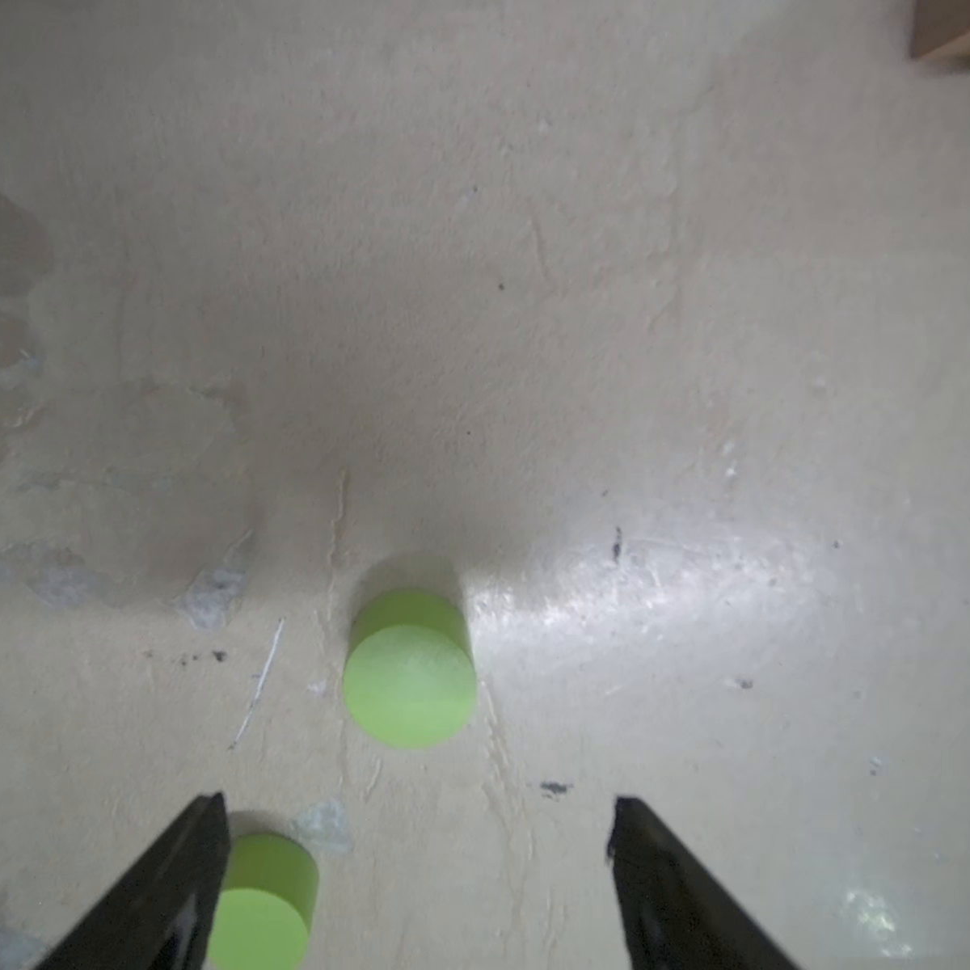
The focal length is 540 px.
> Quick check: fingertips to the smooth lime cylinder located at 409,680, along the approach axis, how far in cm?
2.7cm
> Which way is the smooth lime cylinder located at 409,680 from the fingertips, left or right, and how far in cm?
0.1cm left
